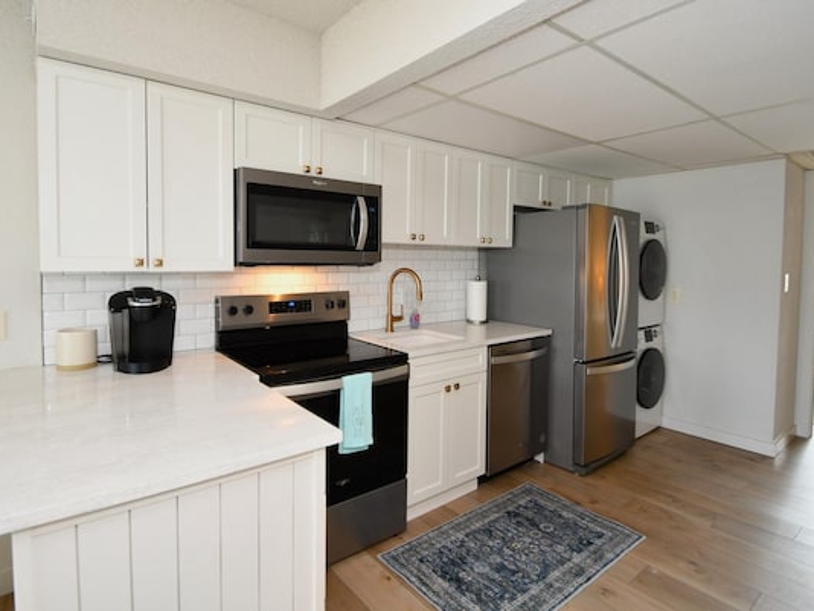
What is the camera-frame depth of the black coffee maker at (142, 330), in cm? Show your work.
Opposite edges: (142, 286), (142, 373)
Physical span across the view ≈ 34.9 cm
Span in the image = 373 - 286 = 87 px
Focal length ≈ 480 px
Distance from the camera = focal length × physical span / span in the image = 480 × 34.9 / 87 = 192.6 cm
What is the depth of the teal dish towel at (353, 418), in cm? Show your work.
Opposite edges: (356, 373), (356, 452)
Physical span across the view ≈ 35.1 cm
Span in the image = 452 - 373 = 79 px
Distance from the camera = focal length × physical span / span in the image = 480 × 35.1 / 79 = 213.3 cm
